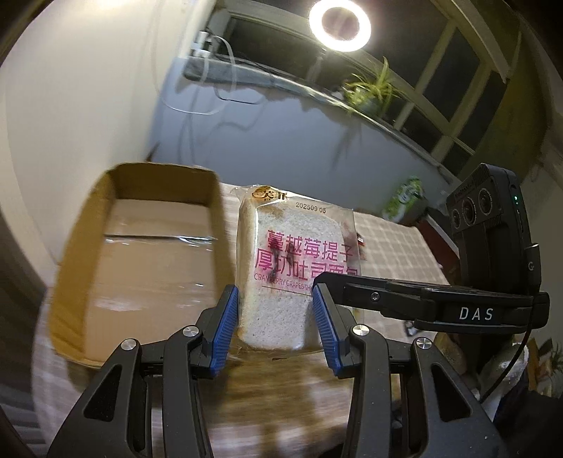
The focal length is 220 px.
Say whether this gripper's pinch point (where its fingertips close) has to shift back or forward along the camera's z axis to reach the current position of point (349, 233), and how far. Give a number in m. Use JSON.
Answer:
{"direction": "forward", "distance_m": 0.030}

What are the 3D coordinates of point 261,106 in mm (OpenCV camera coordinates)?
(-54, -433, 647)

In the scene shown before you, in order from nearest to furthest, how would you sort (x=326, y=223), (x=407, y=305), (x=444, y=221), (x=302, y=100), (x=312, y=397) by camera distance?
1. (x=407, y=305)
2. (x=326, y=223)
3. (x=312, y=397)
4. (x=302, y=100)
5. (x=444, y=221)

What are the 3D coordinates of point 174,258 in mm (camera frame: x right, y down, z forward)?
(-128, 30, 245)

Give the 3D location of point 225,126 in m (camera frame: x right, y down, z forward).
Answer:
(-0.183, -0.376, 0.677)

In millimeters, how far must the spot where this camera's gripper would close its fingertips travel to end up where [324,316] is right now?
43

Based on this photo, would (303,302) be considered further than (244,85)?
No

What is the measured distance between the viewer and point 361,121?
72.9cm

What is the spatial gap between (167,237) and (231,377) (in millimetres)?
188

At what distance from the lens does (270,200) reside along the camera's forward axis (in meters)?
0.145

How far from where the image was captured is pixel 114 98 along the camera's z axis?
24.1 centimetres

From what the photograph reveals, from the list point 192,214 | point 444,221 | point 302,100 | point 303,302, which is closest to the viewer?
point 303,302

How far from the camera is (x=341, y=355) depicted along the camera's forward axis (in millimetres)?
70

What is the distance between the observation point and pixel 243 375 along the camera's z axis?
0.182 meters

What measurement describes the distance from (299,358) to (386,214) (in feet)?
3.444

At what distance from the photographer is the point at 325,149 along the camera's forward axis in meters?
0.806

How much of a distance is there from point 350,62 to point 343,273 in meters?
1.629

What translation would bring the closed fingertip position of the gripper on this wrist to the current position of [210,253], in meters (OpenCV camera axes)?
(-0.087, -0.009, 0.140)

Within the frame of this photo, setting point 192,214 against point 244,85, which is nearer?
point 192,214

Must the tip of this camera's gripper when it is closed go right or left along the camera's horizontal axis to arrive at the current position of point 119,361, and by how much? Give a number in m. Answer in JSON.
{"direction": "left", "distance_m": 0.056}

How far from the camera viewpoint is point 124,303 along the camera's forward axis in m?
0.180

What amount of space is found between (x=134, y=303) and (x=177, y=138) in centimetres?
67.0

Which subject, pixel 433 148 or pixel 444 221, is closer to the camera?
pixel 444 221

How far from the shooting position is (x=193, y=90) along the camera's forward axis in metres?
0.553

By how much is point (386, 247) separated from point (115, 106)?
0.633m

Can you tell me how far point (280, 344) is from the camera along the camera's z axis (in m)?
0.107

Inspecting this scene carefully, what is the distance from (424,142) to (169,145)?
216.3 centimetres
